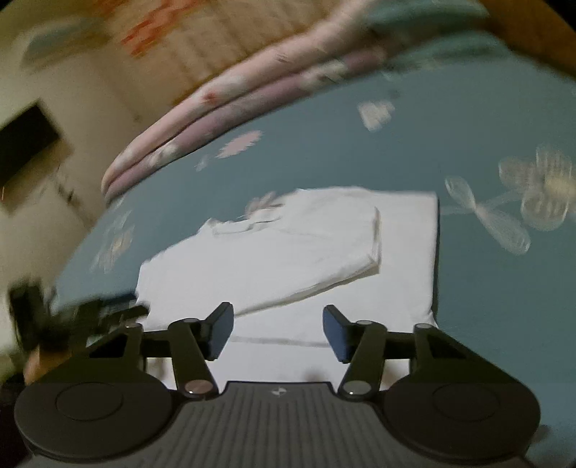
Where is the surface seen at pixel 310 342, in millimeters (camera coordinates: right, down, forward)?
(27, 80, 214)

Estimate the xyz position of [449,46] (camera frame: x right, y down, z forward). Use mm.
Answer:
(494, -575, 485)

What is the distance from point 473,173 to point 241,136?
677 mm

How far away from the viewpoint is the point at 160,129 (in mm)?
1026

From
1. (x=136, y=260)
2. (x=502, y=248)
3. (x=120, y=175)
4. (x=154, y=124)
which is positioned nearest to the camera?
(x=502, y=248)

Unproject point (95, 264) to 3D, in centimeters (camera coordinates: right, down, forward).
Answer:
(-57.9, 5.5, 71.2)

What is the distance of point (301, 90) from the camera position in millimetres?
760

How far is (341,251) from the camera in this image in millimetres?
261

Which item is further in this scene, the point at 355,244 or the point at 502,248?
the point at 355,244

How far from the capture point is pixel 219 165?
668mm

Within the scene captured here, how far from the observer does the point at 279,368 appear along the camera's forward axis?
21.3cm

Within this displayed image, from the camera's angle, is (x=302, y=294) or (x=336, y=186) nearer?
(x=302, y=294)

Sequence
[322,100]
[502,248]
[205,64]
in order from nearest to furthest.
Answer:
[502,248] < [322,100] < [205,64]

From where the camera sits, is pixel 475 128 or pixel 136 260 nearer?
pixel 475 128

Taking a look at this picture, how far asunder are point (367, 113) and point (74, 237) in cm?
199.4

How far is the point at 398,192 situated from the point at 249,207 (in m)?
0.237

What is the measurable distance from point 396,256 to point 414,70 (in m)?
0.645

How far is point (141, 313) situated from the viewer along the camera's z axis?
0.283m

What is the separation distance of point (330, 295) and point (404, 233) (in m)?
0.092

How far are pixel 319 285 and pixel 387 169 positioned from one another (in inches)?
7.44

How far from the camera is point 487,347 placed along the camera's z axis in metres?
0.137

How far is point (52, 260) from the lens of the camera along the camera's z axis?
1.362 m

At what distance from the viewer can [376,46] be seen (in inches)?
24.13
